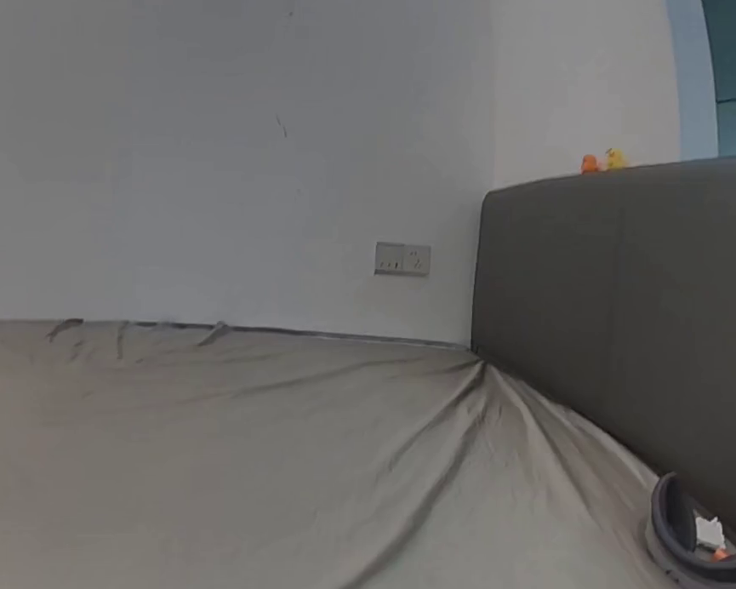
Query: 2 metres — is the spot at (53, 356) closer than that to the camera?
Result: Yes
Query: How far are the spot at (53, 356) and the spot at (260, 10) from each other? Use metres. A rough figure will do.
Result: 1.2 metres
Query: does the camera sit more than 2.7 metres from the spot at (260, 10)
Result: No
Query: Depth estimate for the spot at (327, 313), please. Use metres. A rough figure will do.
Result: 1.5 metres
